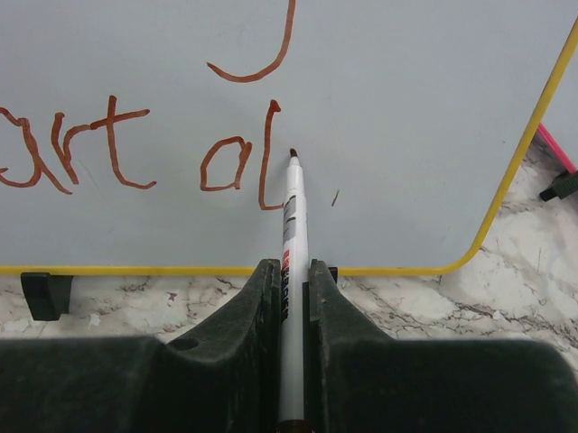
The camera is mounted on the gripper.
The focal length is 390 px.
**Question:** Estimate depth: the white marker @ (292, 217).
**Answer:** It's 16.0 cm away.

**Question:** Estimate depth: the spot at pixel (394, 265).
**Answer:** It's 24.6 cm away.

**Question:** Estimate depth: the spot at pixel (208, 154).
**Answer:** It's 19.5 cm away.

